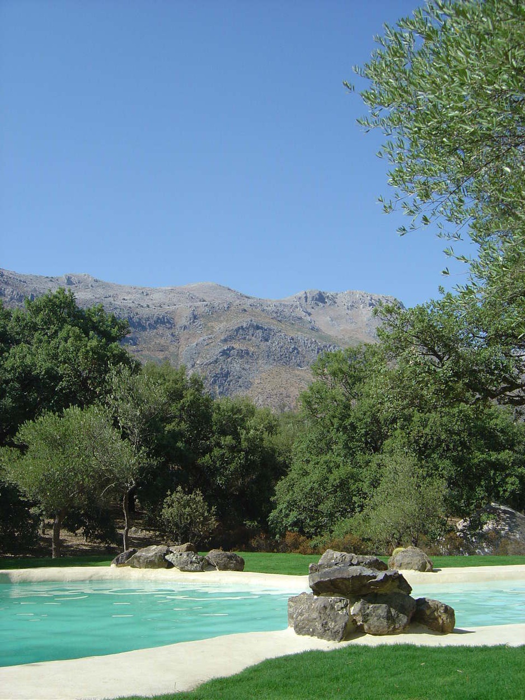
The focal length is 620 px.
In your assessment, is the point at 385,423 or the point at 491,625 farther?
the point at 385,423

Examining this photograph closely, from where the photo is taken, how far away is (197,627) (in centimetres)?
1372

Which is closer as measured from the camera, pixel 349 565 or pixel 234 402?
pixel 349 565

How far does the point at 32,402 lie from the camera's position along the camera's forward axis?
30.9 metres

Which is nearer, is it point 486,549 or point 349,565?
point 349,565

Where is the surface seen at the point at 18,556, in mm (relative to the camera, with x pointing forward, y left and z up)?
(27609, 10931, -9262)

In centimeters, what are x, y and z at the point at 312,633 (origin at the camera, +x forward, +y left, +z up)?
(1020, -83, -470)

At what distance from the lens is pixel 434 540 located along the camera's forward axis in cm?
2544

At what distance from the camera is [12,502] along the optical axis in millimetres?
26047

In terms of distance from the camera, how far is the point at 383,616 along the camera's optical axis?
10.2 meters

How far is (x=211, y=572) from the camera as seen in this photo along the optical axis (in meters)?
20.1

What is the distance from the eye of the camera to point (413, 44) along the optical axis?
9.43 metres

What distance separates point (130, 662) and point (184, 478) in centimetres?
2559

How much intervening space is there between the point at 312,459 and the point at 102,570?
1378 cm

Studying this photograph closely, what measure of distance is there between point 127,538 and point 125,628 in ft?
51.6

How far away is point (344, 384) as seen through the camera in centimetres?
3384

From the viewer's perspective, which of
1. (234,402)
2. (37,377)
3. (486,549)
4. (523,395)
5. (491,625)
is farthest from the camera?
(234,402)

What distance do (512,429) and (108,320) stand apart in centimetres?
2470

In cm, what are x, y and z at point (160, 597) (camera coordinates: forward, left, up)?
(1770, 292, -713)

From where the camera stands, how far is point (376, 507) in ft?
86.4

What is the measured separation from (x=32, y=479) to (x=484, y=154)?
20.2 metres

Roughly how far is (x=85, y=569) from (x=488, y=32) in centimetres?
1949

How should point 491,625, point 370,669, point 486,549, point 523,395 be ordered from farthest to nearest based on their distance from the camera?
point 486,549 > point 523,395 > point 491,625 > point 370,669
